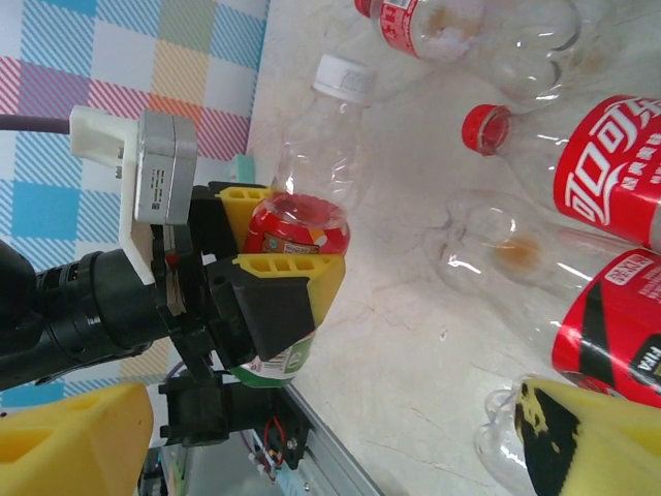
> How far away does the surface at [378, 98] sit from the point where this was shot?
roughly 410 millimeters
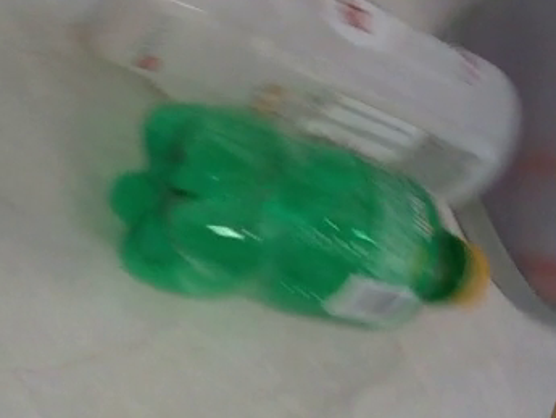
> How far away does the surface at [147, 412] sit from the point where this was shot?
roughly 205 millimeters
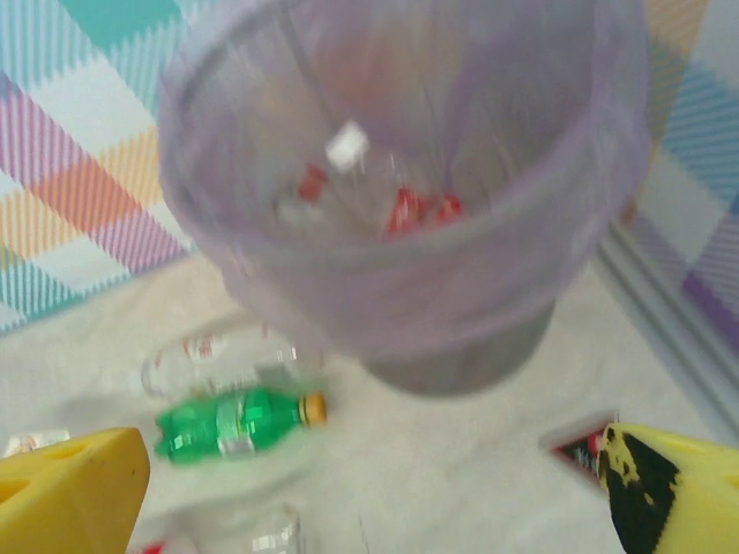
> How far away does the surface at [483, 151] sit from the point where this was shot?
roughly 417 millimeters
